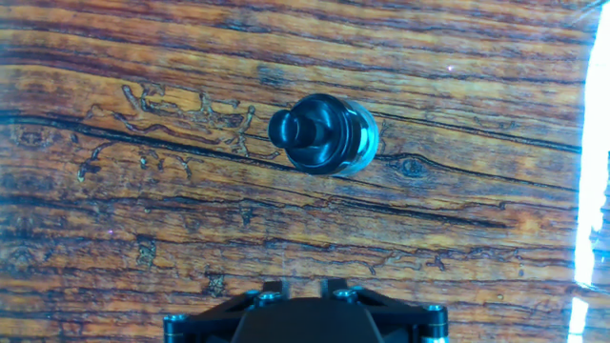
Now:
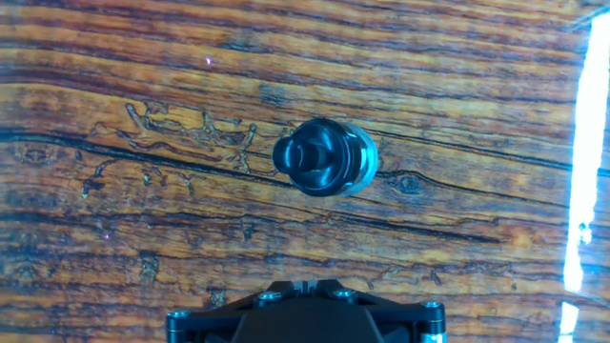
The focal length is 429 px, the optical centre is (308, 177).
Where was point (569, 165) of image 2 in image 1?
[578, 147]
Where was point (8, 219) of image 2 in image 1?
[3, 203]
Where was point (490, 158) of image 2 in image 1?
[495, 140]
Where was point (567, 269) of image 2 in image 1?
[577, 256]
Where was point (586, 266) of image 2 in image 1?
[597, 252]
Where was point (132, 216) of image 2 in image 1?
[128, 200]
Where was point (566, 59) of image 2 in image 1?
[574, 38]
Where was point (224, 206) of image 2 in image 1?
[222, 189]
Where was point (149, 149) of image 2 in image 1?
[145, 131]
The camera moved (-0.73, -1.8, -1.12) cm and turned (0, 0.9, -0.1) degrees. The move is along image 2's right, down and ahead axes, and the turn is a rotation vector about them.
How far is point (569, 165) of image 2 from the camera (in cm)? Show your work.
In image 1: (578, 147)
Lens distortion: small
With the camera's turn undone = (578, 147) rotated by (0, -0.9, 0.1) degrees = (569, 148)
Shift in y = 148 - 165 = -17 px
Pixels from centre = 148 - 177 = -29 px
Depth = (focal length * move down - pixels from centre * move ahead) / shift = (429 * (-1.8) - (-29) * (-1.12)) / (-17) = (-772.2 - 32.48) / (-17) = -804.68 / (-17) = 47.3 cm
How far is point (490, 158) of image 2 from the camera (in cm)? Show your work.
In image 1: (495, 140)
Lens distortion: small
With the camera's turn undone = (495, 140) rotated by (0, -0.9, 0.1) degrees = (487, 141)
Shift in y = 141 - 158 = -17 px
Pixels from centre = 141 - 177 = -36 px
Depth = (focal length * move down - pixels from centre * move ahead) / shift = (429 * (-1.8) - (-36) * (-1.12)) / (-17) = (-772.2 - 40.32) / (-17) = -812.52 / (-17) = 47.8 cm
